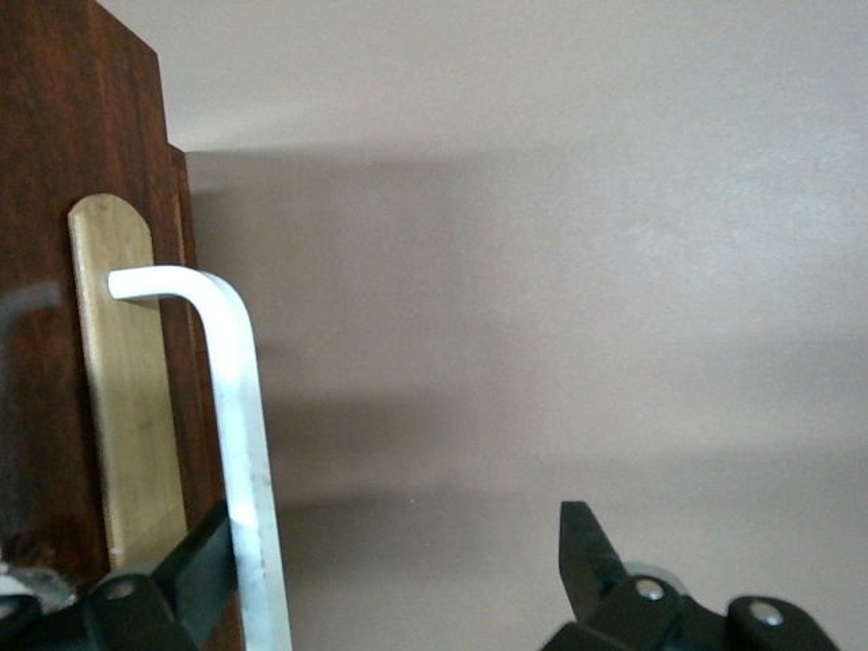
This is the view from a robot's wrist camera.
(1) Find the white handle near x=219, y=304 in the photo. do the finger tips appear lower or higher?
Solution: lower
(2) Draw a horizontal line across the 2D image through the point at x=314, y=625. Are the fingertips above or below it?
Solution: above
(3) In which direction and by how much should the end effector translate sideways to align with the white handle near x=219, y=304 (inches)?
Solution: left by 1.8 inches
